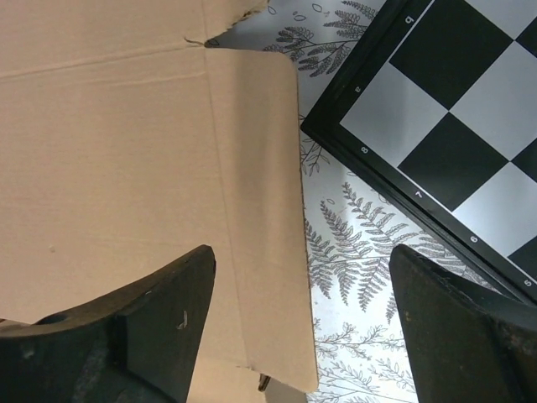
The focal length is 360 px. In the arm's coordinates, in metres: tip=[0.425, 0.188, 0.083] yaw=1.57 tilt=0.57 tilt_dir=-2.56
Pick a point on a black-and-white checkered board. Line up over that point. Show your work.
Black-and-white checkered board: at (503, 108)
Where the gripper would land: (345, 188)
Error right in the image ≈ 0.072 m
Error up in the image ≈ 0.052 m
Image right, in the arm's axes = (cos(yaw), sin(yaw)) = (cos(1.57), sin(1.57)) = (0.001, 1.000)
Image up, in the arm's axes = (-sin(yaw), cos(yaw)) = (-1.000, 0.001)
Move = error right × image right + error up × image up = 0.072 × (0.001, 1.000) + 0.052 × (-1.000, 0.001) = (-0.052, 0.072) m
Target = tip + move = (0.425, 0.188) + (-0.052, 0.072) = (0.373, 0.260) m
Distance to move = √((-0.052)² + 0.072²) = 0.089 m
Lined up to begin with (within 0.02 m)? 0.089 ≥ 0.02, so no
